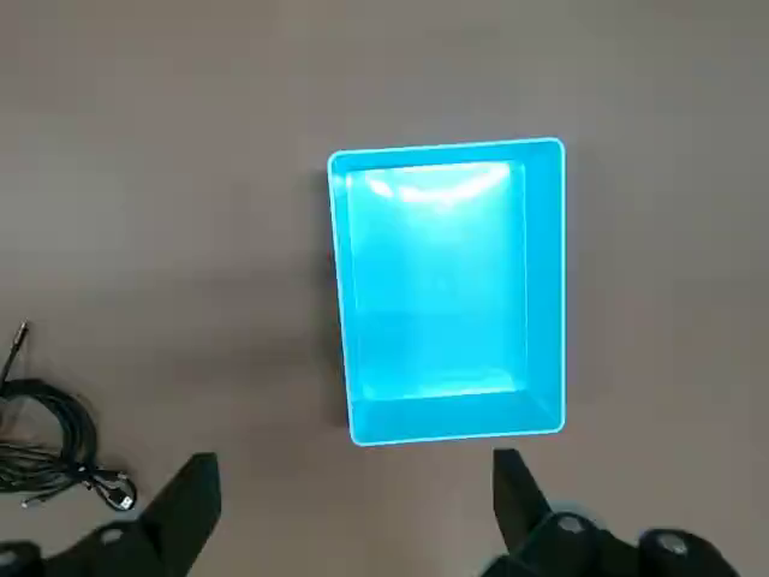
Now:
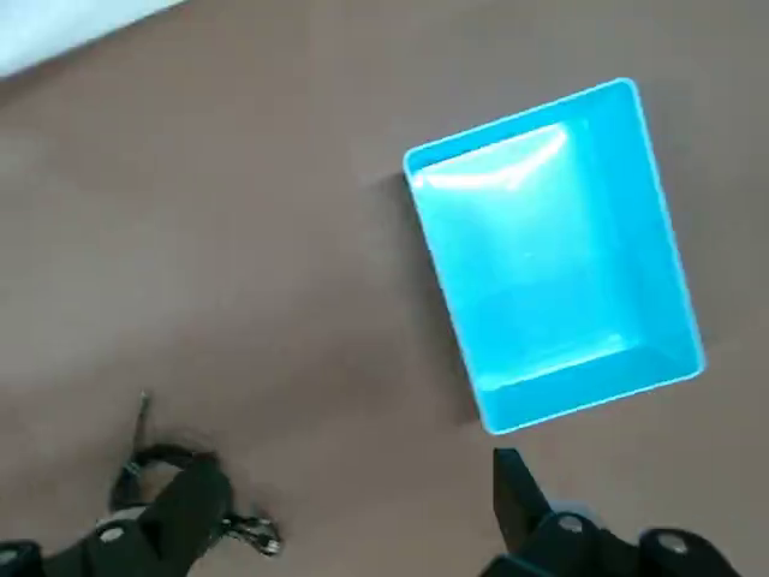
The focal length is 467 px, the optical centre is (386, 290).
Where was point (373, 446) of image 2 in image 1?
[247, 428]
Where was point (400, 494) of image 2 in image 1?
[264, 479]
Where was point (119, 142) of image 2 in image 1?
[51, 58]
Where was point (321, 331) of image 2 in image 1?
[221, 304]
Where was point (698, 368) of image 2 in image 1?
[560, 424]
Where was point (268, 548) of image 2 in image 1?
[122, 505]
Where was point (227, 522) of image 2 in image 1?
[82, 470]
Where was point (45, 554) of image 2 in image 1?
on the gripper
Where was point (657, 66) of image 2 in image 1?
[602, 133]
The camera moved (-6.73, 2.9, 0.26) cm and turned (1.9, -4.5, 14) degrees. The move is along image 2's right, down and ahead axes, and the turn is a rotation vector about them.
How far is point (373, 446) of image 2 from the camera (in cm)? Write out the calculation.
Same point in image 1: (247, 428)
Lens distortion: small
Corrected for the turn = (247, 428) rotated by (-1.9, 4.5, -14) degrees = (323, 467)
Disparity in x = 323 - 373 = -50 px
Pixels from centre = 323 - 386 = -63 px
Depth = (focal length * move right - pixels from centre * move ahead) / disparity = (467 * (-6.73) - (-63) * 0.26) / (-50) = (-3142.91 - (-16.38)) / (-50) = -3126.53 / (-50) = 62.5 cm
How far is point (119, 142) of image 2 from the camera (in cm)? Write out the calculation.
Same point in image 1: (51, 58)
Lens distortion: small
Corrected for the turn = (51, 58) rotated by (-1.9, 4.5, -14) degrees = (67, 166)
Disparity in x = 67 - 119 = -52 px
Pixels from centre = 67 - 386 = -319 px
Depth = (focal length * move right - pixels from centre * move ahead) / disparity = (467 * (-6.73) - (-319) * 0.26) / (-52) = (-3142.91 - (-82.94)) / (-52) = -3059.97 / (-52) = 58.8 cm
